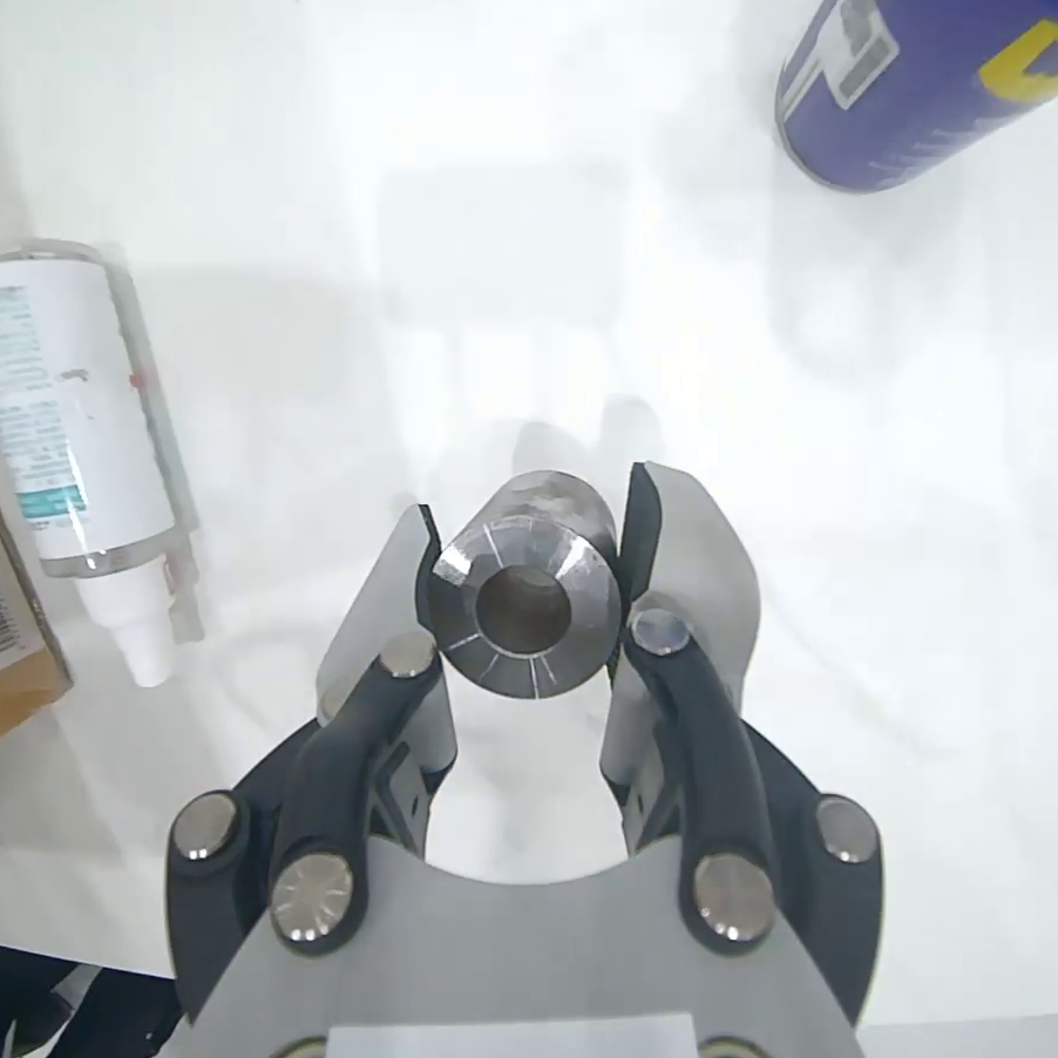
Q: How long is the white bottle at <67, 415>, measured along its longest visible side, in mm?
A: 140 mm
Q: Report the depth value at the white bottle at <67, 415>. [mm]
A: 157 mm
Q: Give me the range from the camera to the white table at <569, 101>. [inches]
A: 5.7 in
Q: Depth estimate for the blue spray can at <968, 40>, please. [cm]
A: 6.9 cm
